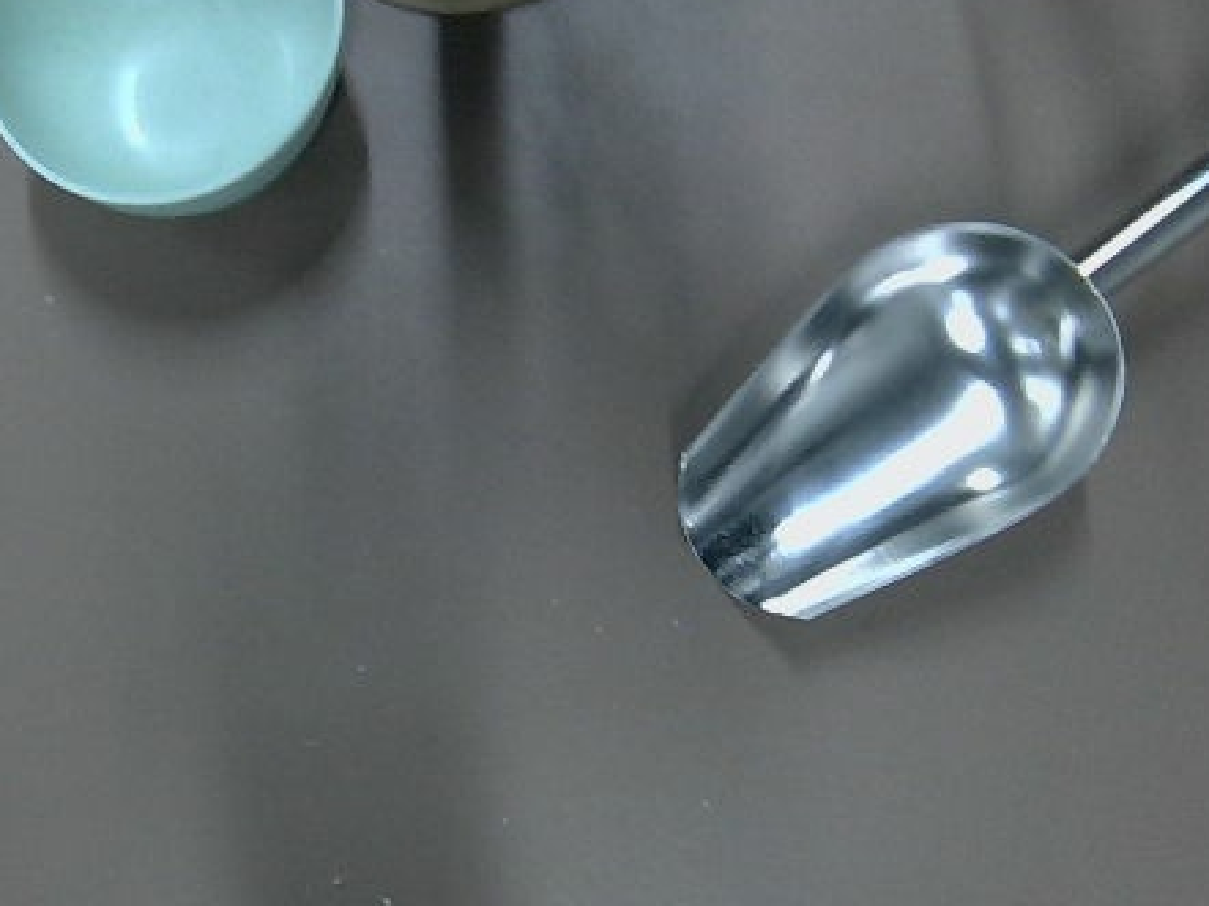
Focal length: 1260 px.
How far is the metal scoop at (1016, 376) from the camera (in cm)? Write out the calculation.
Physical size ≈ 9.4 cm
Endpoints: (942, 226), (1071, 486)
Size in the image = sqrt((1071 - 942)^2 + (486 - 226)^2) = 290 px
Depth = focal length * physical size / size in the image = 1260 * 9.4 / 290 = 40.8 cm
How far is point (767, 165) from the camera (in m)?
0.47
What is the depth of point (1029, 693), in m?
0.43
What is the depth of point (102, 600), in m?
0.48
